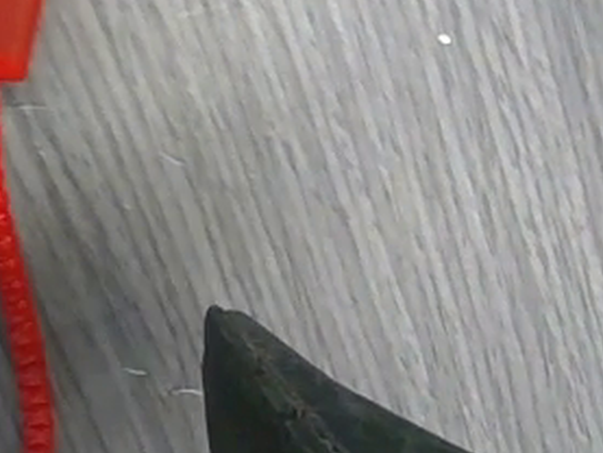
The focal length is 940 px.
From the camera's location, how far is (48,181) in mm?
150

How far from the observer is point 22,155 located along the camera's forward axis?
0.148m

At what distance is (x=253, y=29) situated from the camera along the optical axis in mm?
154

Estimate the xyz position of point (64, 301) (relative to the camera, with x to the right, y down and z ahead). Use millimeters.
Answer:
(-40, 13, 156)

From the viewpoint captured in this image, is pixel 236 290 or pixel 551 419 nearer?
pixel 236 290

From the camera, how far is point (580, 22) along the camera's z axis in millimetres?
170

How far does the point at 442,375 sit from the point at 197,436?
0.045 meters

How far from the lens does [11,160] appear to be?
14.7 cm

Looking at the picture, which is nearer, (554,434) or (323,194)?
(323,194)

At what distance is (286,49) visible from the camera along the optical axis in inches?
6.15

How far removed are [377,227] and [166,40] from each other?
1.92 inches

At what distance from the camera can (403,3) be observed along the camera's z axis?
16.0 cm

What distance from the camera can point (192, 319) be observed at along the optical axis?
163 mm

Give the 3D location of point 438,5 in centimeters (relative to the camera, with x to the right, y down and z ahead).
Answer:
(2.1, -3.6, 16.2)

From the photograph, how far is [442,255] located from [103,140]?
62 millimetres

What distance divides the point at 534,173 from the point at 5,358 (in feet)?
0.314

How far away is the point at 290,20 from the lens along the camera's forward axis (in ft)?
0.509

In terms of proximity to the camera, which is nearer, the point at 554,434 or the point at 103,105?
the point at 103,105

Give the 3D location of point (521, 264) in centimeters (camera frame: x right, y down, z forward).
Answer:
(3.7, 0.6, 17.8)

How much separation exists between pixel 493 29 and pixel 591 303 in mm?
53

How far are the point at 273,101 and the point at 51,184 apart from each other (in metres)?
0.039
